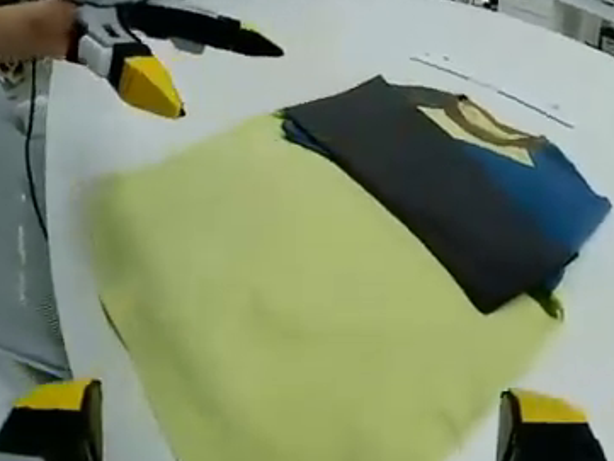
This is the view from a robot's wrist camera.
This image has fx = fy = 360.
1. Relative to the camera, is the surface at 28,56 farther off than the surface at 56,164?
no
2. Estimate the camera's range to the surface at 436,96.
0.410 meters
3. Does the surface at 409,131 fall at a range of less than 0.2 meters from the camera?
no
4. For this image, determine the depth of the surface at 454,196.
0.280 meters
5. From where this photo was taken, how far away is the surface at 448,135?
0.347 meters
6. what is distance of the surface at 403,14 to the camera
0.764 meters
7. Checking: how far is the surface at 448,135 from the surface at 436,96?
0.095 meters
